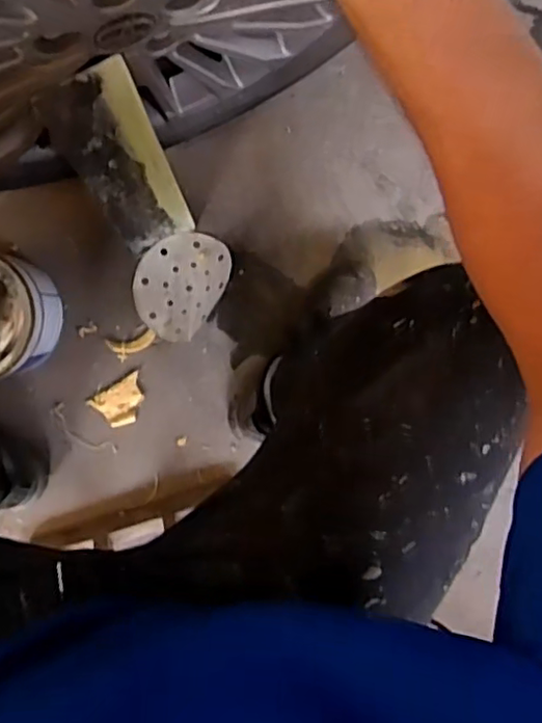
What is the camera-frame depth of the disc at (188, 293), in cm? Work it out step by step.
Edge pixels: (181, 230), (181, 342)
True size parallel to the image plane ≈ 14.4 cm
Apparent size = 342 − 230 = 112 px
Focal length ≈ 630 px
Depth = focal length × true size ÷ apparent size = 630 × 14.4 ÷ 112 = 81.0 cm
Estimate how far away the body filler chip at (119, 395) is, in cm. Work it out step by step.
Edge pixels: (87, 405), (139, 372)
True size parallel to the image plane ≈ 8.1 cm
Apparent size = √((139 − 87)² + (405 − 372)²) = 62 px
Depth = focal length × true size ÷ apparent size = 630 × 8.1 ÷ 62 = 82.3 cm
